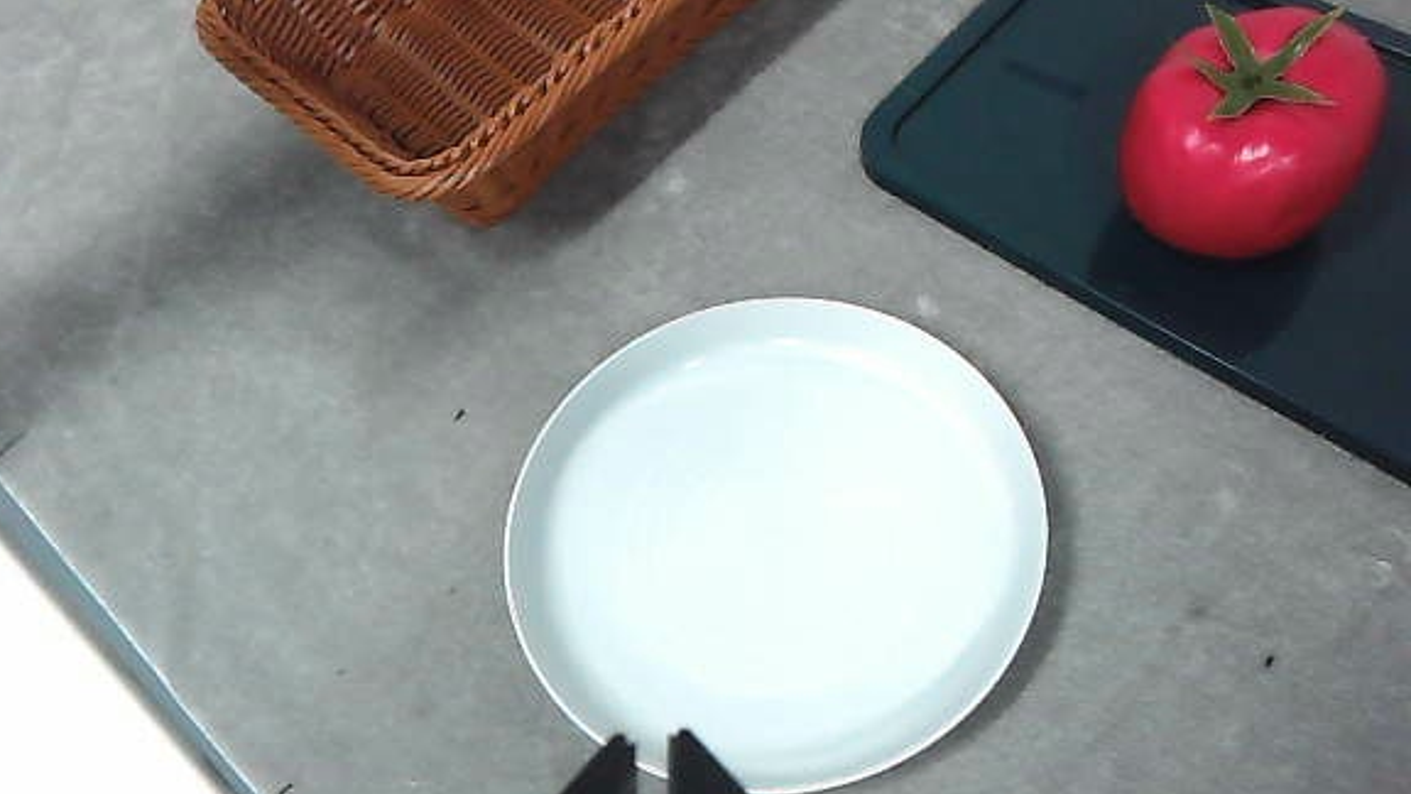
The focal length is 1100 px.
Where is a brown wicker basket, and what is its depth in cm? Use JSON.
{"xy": [449, 84], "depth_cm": 52.2}
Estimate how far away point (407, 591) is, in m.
0.419
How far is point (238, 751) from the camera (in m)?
0.405
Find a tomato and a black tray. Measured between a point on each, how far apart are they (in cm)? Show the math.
Tomato: at (1250, 133), depth ≈ 35.0 cm
Black tray: at (995, 138), depth ≈ 44.4 cm
Difference in the image plane ≈ 5.8 cm
Depth difference = 44.4 − 35.0 = 9.4 cm
Total distance = √(difference in the image plane² + depth difference²) = √(5.8² + 9.4²) = 11.0 cm
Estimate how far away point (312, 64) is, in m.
0.534
